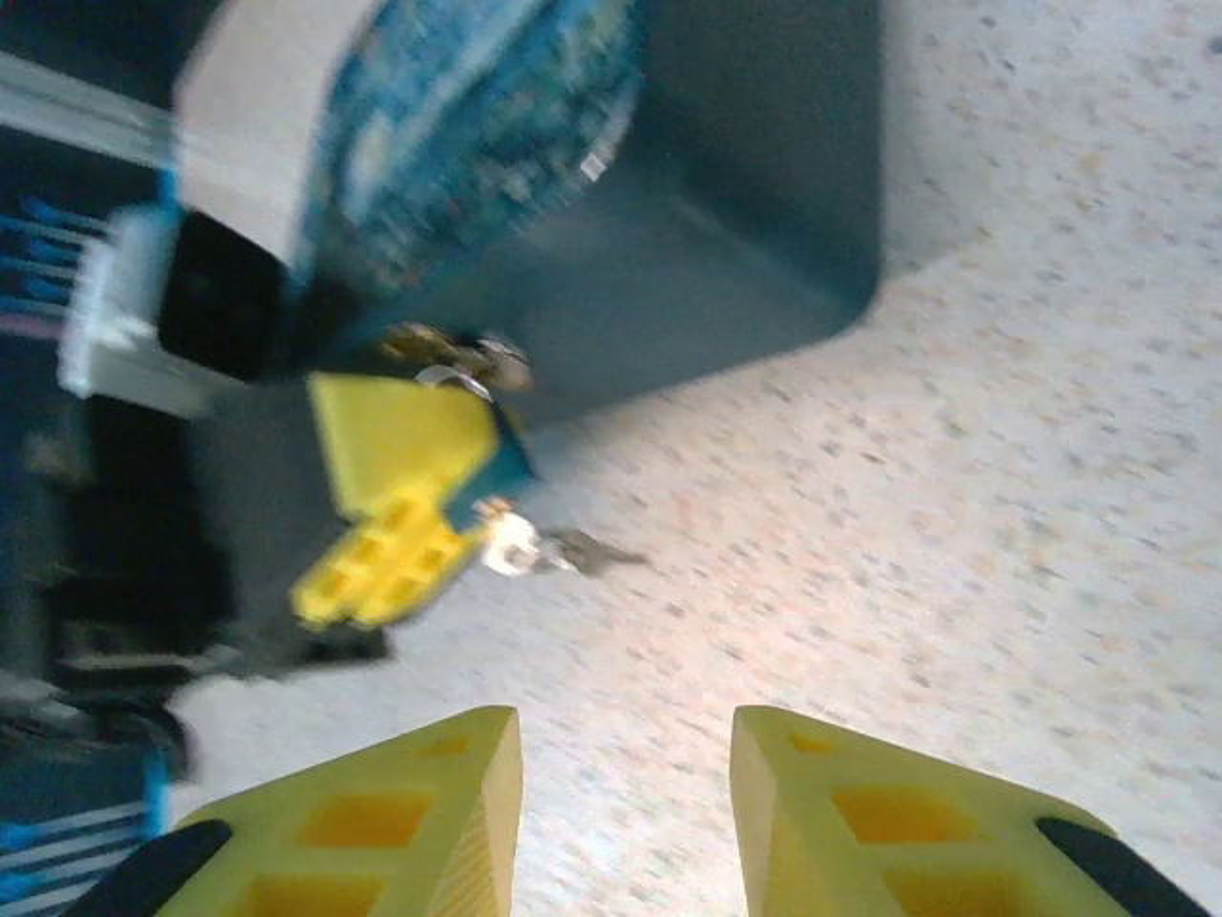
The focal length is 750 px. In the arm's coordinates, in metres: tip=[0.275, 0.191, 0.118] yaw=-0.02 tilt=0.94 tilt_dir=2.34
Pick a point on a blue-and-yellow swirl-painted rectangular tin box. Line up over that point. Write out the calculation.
Blue-and-yellow swirl-painted rectangular tin box: at (476, 125)
Spot straight below the gripper: (960, 662)
Error right in the picture ~ -0.050 m
Error up in the picture ~ 0.112 m
Picture right, in the arm's axes = (cos(yaw), sin(yaw)) = (cos(-0.02), sin(-0.02)) = (1.000, -0.020)
Picture up, in the arm's axes = (-sin(yaw), cos(yaw)) = (0.020, 1.000)
Move = error right * picture right + error up * picture up = -0.050 * (1.000, -0.020) + 0.112 * (0.020, 1.000) = (-0.048, 0.113) m
Goal = tip + move = (0.275, 0.191) + (-0.048, 0.113) = (0.227, 0.304) m
Length of the move = sqrt((-0.048)**2 + 0.113**2) = 0.123 m
Already lined up (within 0.02 m)? 0.123 >= 0.02, so no
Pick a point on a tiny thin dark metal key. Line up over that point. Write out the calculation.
Tiny thin dark metal key: at (577, 554)
Spot straight below the gripper: (960, 662)
Error right in the picture ~ -0.128 m
Error up in the picture ~ 0.028 m
Picture right, in the arm's axes = (cos(yaw), sin(yaw)) = (cos(-0.02), sin(-0.02)) = (1.000, -0.020)
Picture up, in the arm's axes = (-sin(yaw), cos(yaw)) = (0.020, 1.000)
Move = error right * picture right + error up * picture up = -0.128 * (1.000, -0.020) + 0.028 * (0.020, 1.000) = (-0.127, 0.031) m
Goal = tip + move = (0.275, 0.191) + (-0.127, 0.031) = (0.148, 0.222) m
Length of the move = sqrt((-0.127)**2 + 0.031**2) = 0.131 m
Already lined up (within 0.02 m)? 0.131 >= 0.02, so no
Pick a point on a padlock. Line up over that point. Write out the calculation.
Padlock: at (455, 356)
Spot straight below the gripper: (960, 662)
Error right in the picture ~ -0.080 m
Error up in the picture ~ 0.073 m
Picture right, in the arm's axes = (cos(yaw), sin(yaw)) = (cos(-0.02), sin(-0.02)) = (1.000, -0.020)
Picture up, in the arm's axes = (-sin(yaw), cos(yaw)) = (0.020, 1.000)
Move = error right * picture right + error up * picture up = -0.080 * (1.000, -0.020) + 0.073 * (0.020, 1.000) = (-0.079, 0.075) m
Goal = tip + move = (0.275, 0.191) + (-0.079, 0.075) = (0.196, 0.266) m
Length of the move = sqrt((-0.079)**2 + 0.075**2) = 0.109 m
Already lined up (within 0.02 m)? 0.109 >= 0.02, so no
